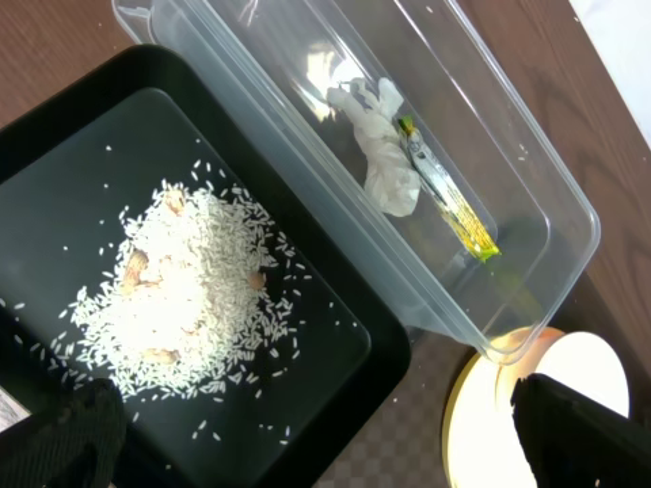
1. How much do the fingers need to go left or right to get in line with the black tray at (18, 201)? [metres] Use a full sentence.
To be in line with the black tray, the fingertips should slide 0.174 meters left.
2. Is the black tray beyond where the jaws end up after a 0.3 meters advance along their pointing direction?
No
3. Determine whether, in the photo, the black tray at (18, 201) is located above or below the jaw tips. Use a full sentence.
In the photo, the black tray at (18, 201) is above the jaw tips.
